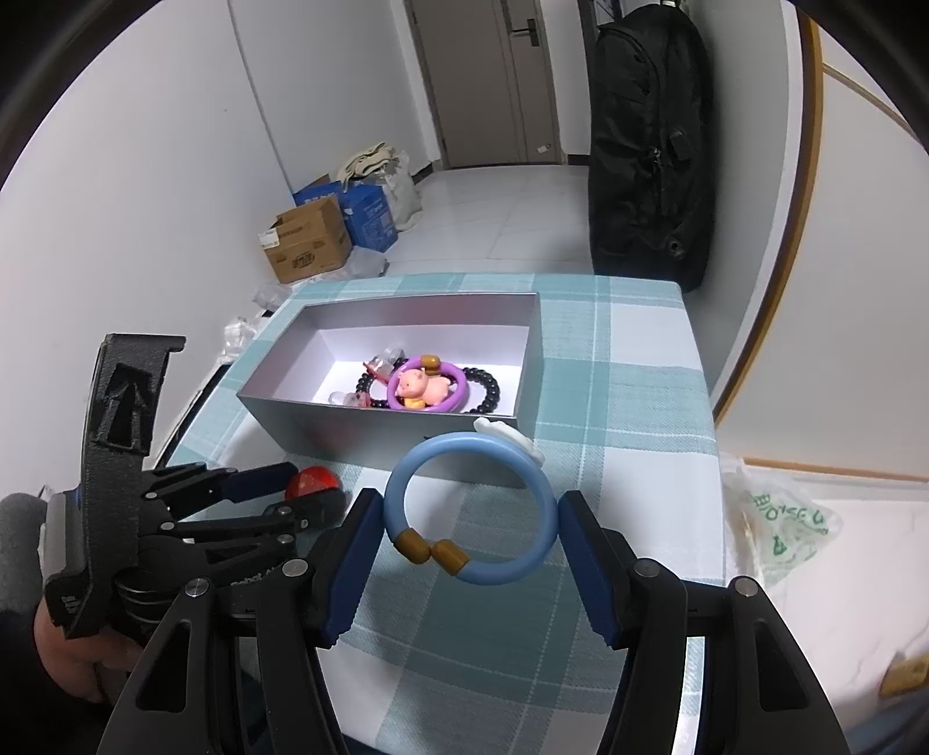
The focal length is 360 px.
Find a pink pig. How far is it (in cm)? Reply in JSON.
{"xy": [424, 391], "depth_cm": 22.4}
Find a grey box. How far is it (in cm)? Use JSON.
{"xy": [320, 355], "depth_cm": 27.6}
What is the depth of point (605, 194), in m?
0.383
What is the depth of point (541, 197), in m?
1.559
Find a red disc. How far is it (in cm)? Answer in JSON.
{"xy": [314, 478], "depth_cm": 20.4}
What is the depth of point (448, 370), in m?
0.237
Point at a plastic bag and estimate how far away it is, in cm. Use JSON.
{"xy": [766, 538], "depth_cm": 40.3}
